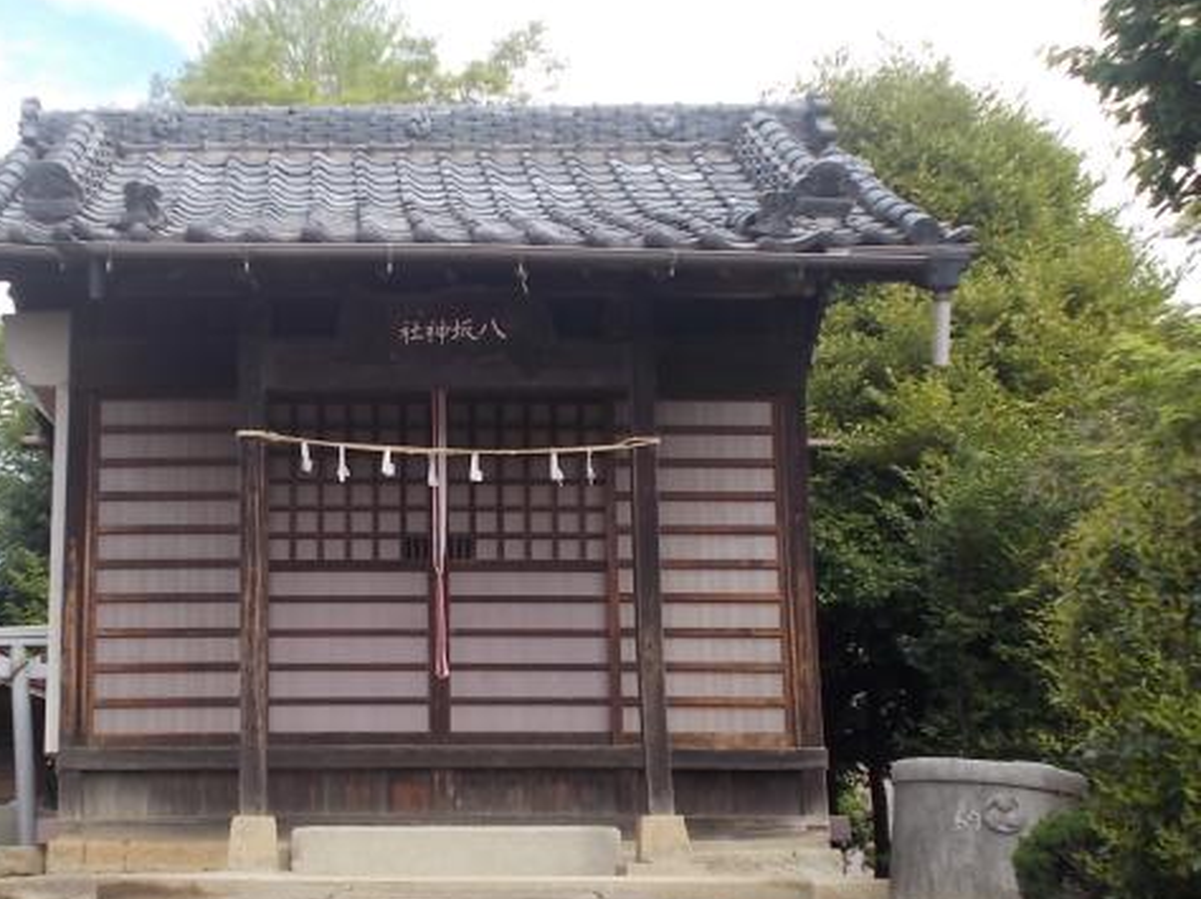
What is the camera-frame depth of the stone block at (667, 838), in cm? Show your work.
Edge pixels: (637, 839), (690, 839)
Actual size parallel to the image plane ≈ 32.6 cm
Apparent size = 690 - 637 = 53 px
Focal length ≈ 1550 px
Distance = focal length · actual size / apparent size = 1550 · 32.6 / 53 = 953.4 cm
